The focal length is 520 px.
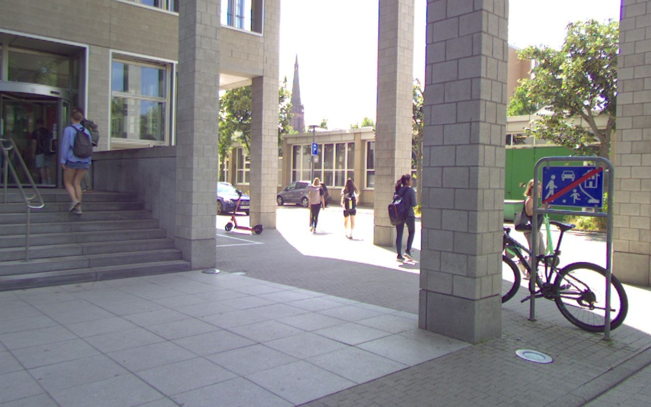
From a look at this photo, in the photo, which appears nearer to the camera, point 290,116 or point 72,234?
point 72,234

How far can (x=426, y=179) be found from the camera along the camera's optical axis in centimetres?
530

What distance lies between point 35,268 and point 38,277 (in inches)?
11.2

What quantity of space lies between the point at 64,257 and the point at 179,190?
85.6 inches

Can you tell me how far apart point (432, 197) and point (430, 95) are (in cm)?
99

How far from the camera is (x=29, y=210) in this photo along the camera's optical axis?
8.66 m

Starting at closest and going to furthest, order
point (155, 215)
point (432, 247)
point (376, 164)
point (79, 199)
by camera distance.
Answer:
point (432, 247), point (79, 199), point (155, 215), point (376, 164)

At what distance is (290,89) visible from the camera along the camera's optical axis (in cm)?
3661

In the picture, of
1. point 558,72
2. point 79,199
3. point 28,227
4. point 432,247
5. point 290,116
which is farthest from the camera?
point 290,116

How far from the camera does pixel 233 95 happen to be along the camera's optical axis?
3459 cm

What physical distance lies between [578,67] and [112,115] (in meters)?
16.6

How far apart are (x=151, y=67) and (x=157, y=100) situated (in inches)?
35.5

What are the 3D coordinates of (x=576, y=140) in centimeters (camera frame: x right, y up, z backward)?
(1030, 252, -2184)

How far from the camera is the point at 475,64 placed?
16.1 feet

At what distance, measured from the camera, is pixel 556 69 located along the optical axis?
72.4 feet

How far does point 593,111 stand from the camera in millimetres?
20620

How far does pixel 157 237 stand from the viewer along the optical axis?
941cm

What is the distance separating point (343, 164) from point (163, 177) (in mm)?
27194

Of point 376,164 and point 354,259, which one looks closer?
point 354,259

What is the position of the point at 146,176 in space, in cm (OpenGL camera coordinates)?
(-356, 51, -1017)

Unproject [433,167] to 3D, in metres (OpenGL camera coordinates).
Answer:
(1.08, 0.35, -5.25)

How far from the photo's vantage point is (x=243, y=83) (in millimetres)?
17707

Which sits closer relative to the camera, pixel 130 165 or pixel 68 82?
pixel 130 165
